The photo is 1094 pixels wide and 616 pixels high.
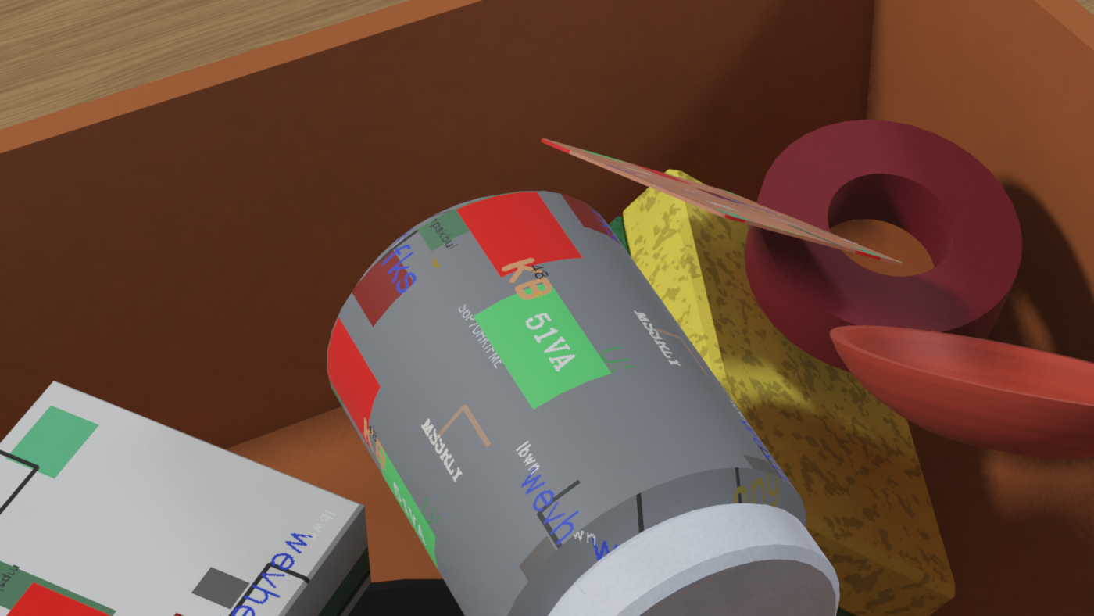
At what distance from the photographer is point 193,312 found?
0.725 metres

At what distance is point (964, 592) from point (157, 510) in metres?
0.223

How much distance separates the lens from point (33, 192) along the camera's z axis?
26.69 inches

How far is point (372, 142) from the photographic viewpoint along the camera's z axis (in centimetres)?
72.1

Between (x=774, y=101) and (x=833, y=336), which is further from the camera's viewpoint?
(x=774, y=101)

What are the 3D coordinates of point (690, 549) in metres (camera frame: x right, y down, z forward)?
(0.027, 0.045, 0.533)

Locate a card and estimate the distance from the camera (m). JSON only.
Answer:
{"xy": [722, 202], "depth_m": 0.651}

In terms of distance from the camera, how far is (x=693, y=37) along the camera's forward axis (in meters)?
0.753

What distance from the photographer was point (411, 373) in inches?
22.65

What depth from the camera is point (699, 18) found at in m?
0.751

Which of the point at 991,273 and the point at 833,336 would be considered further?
the point at 991,273

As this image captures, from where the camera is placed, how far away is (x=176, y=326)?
72.5 centimetres

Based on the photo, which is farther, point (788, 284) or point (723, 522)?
point (788, 284)

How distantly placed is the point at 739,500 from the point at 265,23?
1.861 m

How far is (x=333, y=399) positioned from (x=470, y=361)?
20.5cm

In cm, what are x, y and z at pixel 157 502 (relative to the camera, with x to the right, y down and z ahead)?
(-8.2, 4.1, 59.7)

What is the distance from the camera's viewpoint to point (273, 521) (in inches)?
23.34

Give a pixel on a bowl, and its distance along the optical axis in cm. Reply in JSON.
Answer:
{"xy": [972, 401], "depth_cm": 61.0}

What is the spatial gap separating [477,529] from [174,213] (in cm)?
18.0
